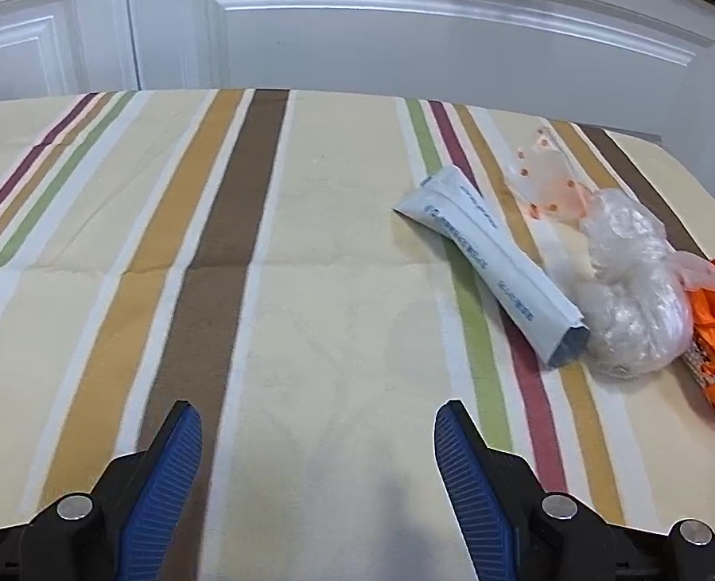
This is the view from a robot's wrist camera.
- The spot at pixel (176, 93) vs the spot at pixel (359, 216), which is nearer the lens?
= spot at pixel (359, 216)
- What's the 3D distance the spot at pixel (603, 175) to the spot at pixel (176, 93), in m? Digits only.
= 0.351
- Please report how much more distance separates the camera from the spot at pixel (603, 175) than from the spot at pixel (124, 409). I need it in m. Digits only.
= 0.163
